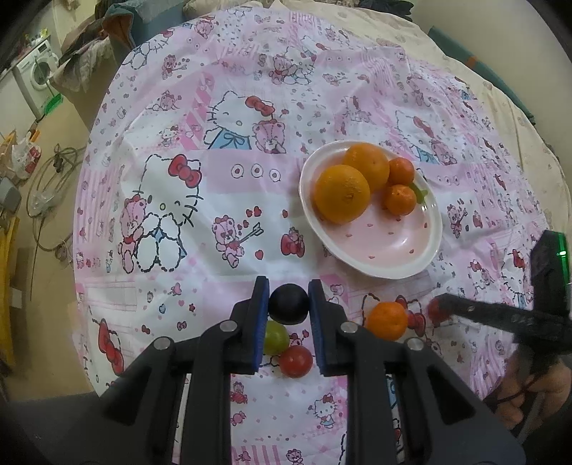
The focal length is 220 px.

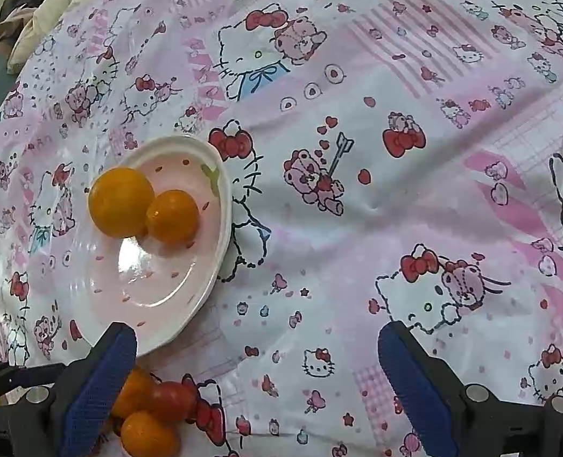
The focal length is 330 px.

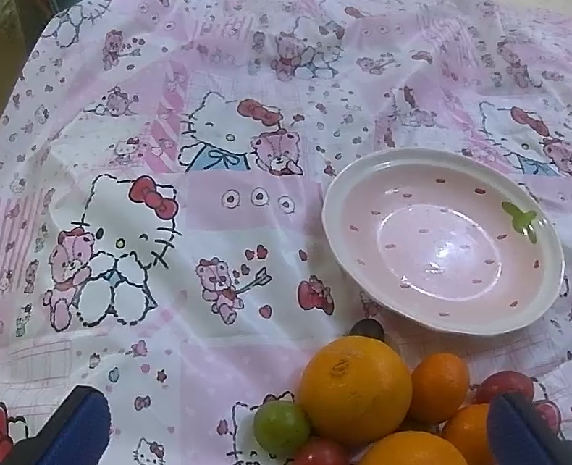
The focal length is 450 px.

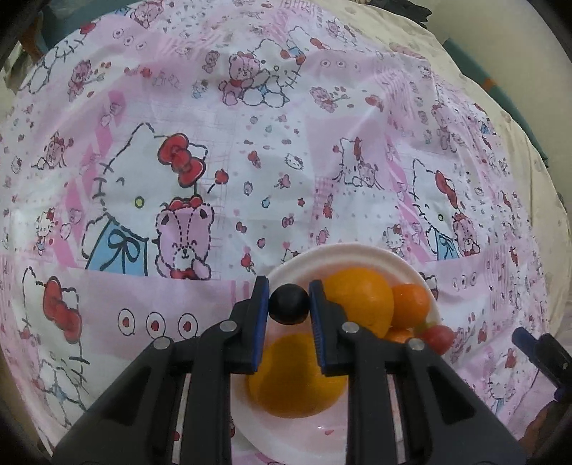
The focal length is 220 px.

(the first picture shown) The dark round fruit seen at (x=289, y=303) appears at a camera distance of 11 centimetres.
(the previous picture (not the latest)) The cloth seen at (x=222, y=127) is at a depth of 41 centimetres.
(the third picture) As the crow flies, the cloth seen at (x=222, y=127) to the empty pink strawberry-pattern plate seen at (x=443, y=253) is 23 centimetres.
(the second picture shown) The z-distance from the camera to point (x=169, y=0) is 38 centimetres.
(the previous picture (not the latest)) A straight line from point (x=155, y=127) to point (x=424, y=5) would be 44 centimetres long.
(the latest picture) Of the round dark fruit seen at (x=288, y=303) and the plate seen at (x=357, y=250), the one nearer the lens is the round dark fruit.
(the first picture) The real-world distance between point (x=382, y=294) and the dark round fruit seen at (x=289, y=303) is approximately 16 centimetres.
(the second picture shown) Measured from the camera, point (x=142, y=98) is 34 centimetres away.
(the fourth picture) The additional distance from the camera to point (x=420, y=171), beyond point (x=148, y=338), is 14 centimetres.
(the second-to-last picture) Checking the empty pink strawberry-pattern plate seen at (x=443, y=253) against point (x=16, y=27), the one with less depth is the empty pink strawberry-pattern plate seen at (x=443, y=253).
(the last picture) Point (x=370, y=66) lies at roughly 25 centimetres from the camera.
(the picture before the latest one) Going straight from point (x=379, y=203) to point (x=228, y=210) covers 13 centimetres.
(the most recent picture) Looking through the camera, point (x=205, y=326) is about 13 centimetres away.
